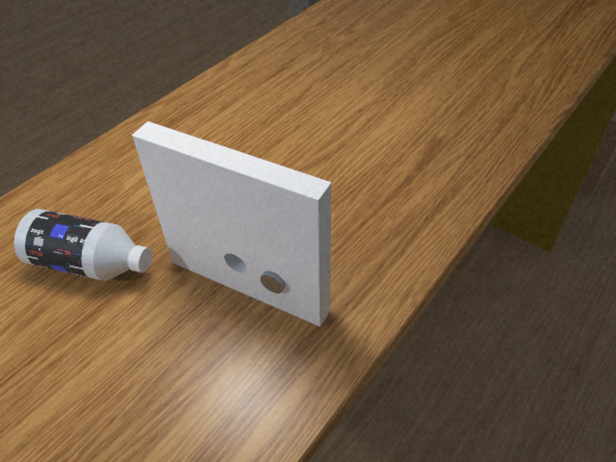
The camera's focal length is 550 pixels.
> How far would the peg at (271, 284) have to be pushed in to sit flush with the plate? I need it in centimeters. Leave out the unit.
0.6
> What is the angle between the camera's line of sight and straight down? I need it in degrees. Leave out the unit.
43
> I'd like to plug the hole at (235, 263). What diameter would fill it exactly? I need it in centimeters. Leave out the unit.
3.0
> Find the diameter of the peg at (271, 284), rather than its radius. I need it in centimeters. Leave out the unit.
2.8
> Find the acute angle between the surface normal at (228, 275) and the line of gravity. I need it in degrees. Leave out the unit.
90
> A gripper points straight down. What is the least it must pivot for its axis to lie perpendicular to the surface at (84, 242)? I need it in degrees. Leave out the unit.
26
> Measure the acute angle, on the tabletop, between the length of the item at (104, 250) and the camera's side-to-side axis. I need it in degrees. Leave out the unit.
16
